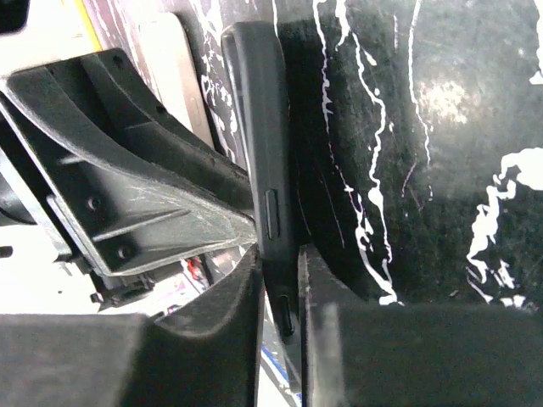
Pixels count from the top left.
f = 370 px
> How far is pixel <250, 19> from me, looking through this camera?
6.0 in.
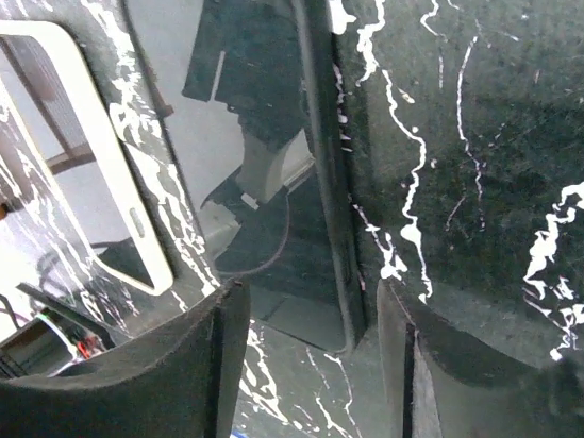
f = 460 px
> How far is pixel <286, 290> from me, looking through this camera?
7.8 in.
